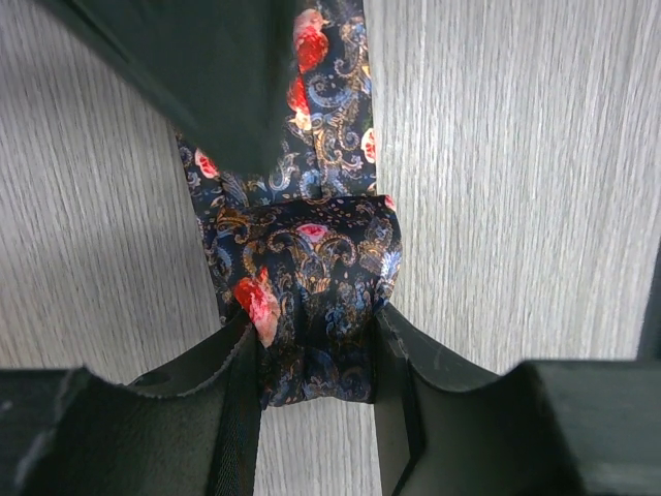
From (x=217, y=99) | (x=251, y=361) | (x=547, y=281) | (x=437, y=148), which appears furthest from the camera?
(x=547, y=281)

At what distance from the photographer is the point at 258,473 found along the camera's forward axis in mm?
180

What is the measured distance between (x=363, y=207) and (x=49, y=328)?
0.122 meters

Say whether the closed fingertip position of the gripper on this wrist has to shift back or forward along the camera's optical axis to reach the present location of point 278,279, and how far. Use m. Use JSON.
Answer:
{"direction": "back", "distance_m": 0.037}

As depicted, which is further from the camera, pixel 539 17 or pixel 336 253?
pixel 539 17

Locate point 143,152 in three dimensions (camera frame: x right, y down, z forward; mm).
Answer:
(-63, -33, 135)

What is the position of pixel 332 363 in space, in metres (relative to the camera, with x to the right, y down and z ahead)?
(0.000, 0.034, 0.122)

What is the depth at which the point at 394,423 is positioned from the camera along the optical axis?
87 millimetres

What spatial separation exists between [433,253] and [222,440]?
116mm

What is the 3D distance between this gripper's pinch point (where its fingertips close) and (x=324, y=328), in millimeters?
31

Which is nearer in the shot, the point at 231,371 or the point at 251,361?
the point at 231,371

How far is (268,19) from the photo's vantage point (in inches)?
2.56

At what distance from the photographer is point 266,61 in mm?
70

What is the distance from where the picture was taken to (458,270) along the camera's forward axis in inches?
6.60

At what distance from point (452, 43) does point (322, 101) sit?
52 millimetres

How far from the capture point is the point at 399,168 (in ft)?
0.498

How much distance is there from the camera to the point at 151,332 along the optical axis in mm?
153

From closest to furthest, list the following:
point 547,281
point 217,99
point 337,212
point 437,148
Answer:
point 217,99 → point 337,212 → point 437,148 → point 547,281

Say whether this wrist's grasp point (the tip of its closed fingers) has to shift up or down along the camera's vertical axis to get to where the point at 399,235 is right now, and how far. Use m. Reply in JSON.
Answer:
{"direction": "up", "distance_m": 0.023}

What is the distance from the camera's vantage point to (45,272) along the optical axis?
0.141 meters

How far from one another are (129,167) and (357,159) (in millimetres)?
78

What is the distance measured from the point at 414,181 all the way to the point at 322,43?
58 millimetres

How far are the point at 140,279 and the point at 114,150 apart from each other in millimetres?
46

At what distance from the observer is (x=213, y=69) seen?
0.227ft

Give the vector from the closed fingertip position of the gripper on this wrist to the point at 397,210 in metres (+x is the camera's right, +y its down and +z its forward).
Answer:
(0.029, -0.034, 0.007)

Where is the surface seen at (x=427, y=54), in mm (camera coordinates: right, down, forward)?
(34, -69, 142)

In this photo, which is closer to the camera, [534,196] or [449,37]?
[449,37]
